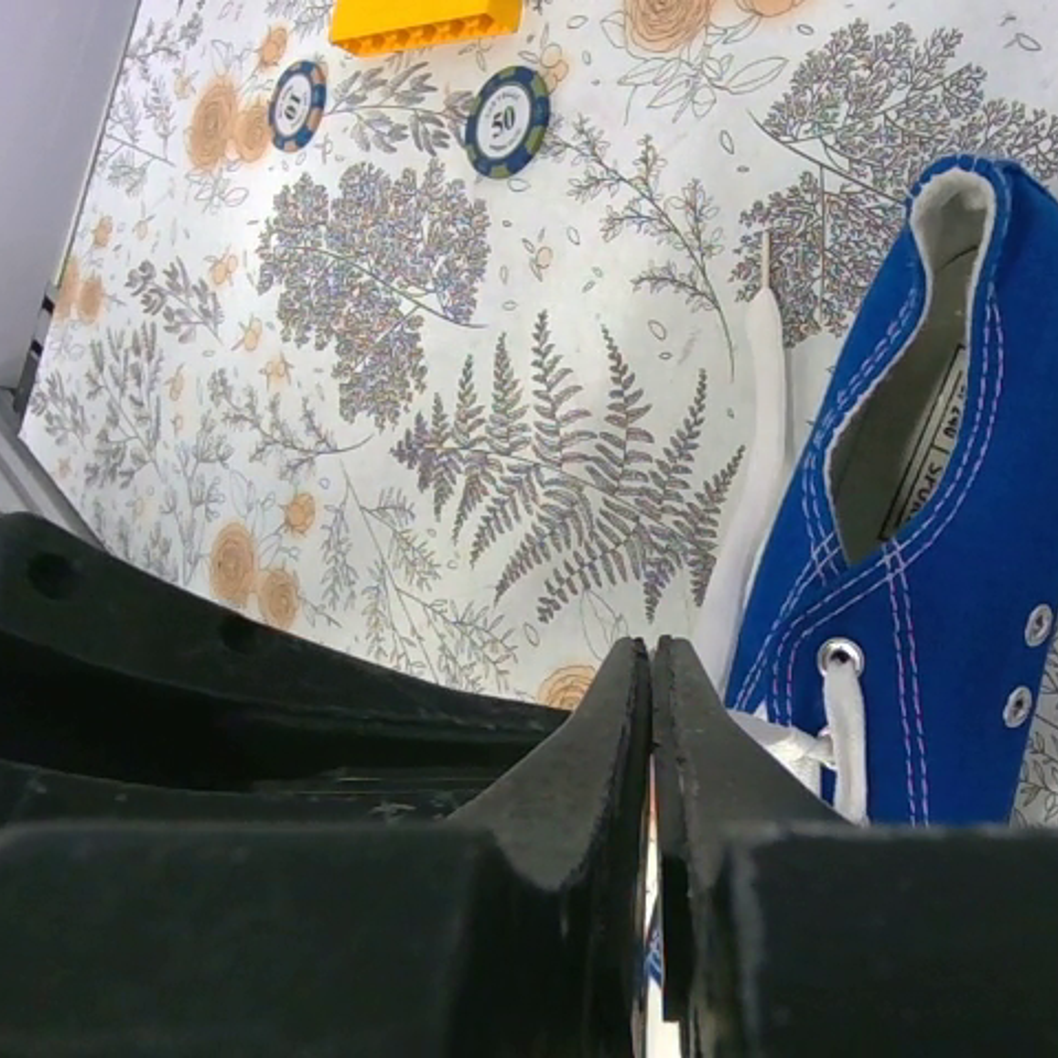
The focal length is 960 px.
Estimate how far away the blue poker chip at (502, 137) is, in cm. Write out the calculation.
Real span ≈ 4.0 cm
Opposite edges: (492, 177), (522, 67)
Apparent span = √((522 - 492)² + (177 - 67)²) = 114 px
Depth = focal length × real span / apparent span = 960 × 4.0 / 114 = 33.7 cm
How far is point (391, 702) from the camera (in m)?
0.17
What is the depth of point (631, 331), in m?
0.30
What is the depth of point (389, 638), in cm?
36.7
